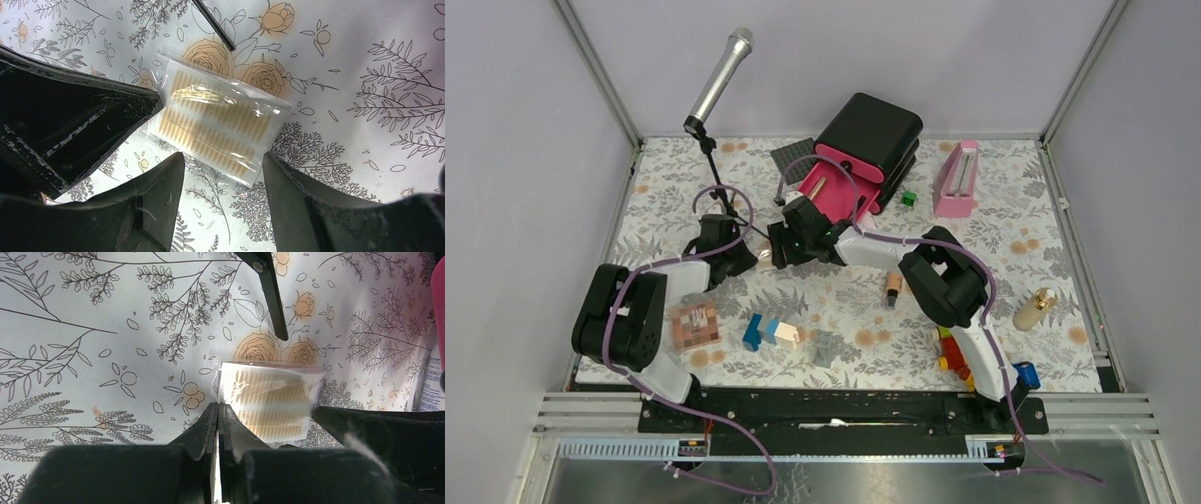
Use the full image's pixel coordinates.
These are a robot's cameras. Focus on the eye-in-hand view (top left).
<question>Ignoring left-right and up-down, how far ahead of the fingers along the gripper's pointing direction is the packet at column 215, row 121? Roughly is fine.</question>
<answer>1 in ahead.</answer>
